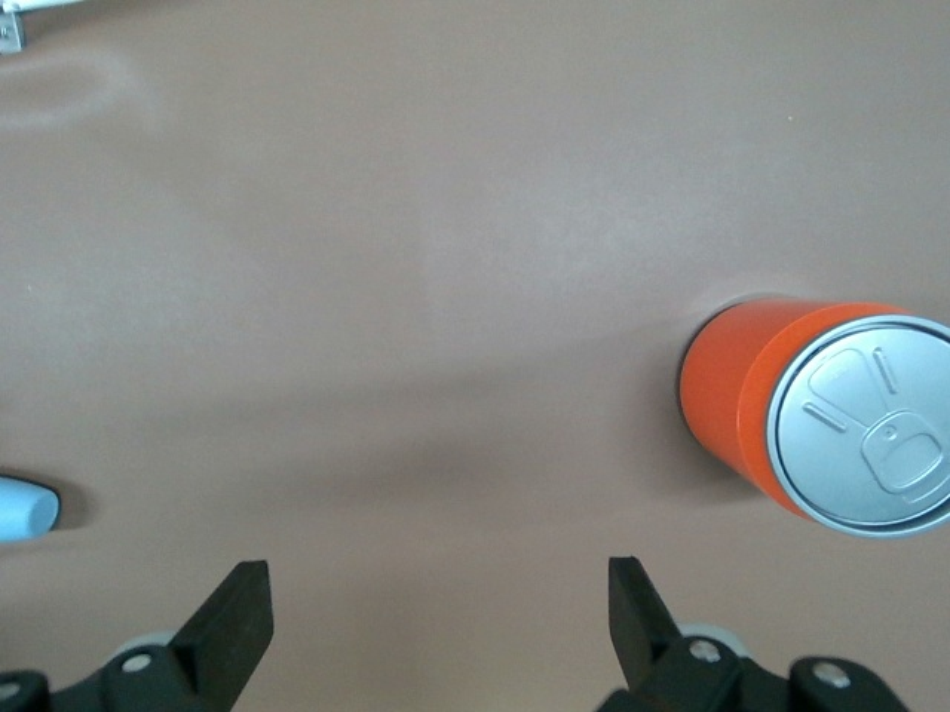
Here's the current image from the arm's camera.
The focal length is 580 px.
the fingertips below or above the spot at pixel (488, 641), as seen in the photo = Above
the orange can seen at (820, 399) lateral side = Right
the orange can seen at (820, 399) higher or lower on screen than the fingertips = Higher
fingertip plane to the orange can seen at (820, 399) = 26.1 cm
